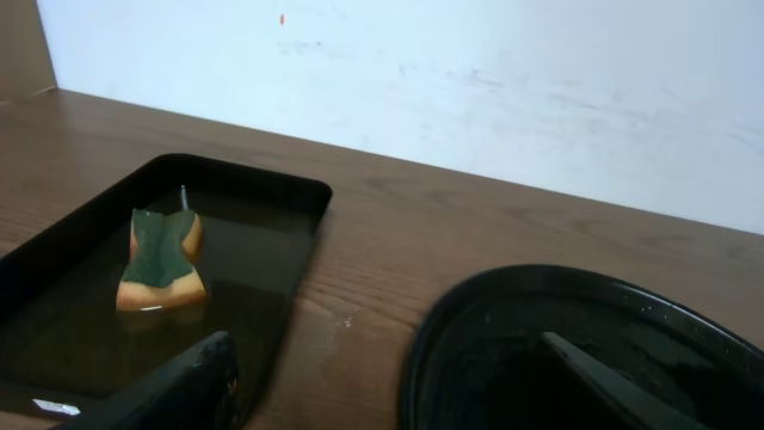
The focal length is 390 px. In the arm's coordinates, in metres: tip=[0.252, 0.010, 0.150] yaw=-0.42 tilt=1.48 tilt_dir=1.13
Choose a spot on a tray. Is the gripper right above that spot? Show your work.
Tray: pixel (78, 351)
Spot straight below the gripper: below the image
Gap right in the image ≈ -0.168 m
Gap up in the image ≈ 0.100 m
Image right, in the arm's axes = (cos(yaw), sin(yaw)) = (cos(-0.42), sin(-0.42)) = (0.913, -0.408)
Image up, in the arm's axes = (-sin(yaw), cos(yaw)) = (0.408, 0.913)
Move = gap right × image right + gap up × image up = -0.168 × (0.913, -0.408) + 0.100 × (0.408, 0.913) = (-0.113, 0.160) m
Goal = tip + move = (0.252, 0.010) + (-0.113, 0.160) = (0.139, 0.170) m
Length of the move = √((-0.113)² + 0.160²) = 0.196 m
Lined up (within 0.02 m)? 0.196 ≥ 0.02, so no
